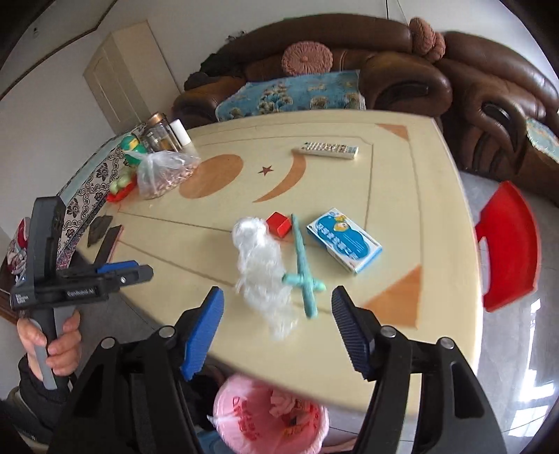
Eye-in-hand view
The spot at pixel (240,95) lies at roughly 47.8 inches from the camera.
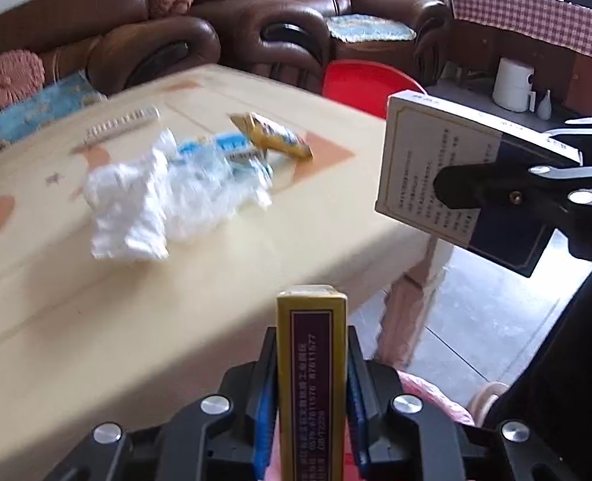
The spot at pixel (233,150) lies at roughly 15.7 inches from the camera.
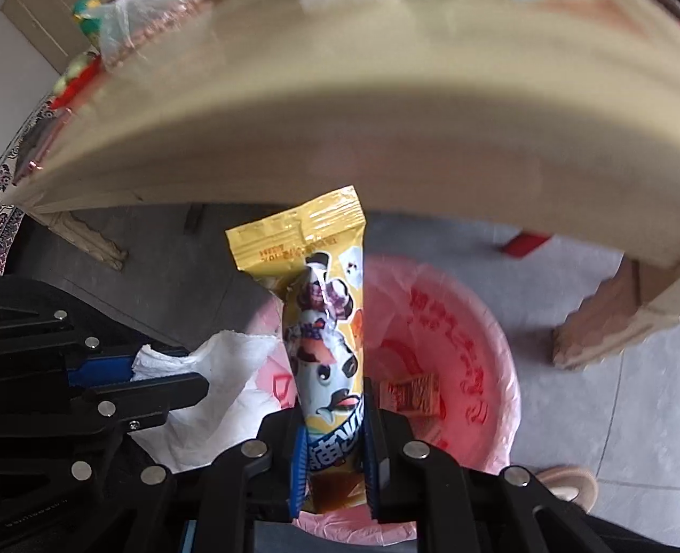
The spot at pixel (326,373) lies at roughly 3.4 inches from the camera.
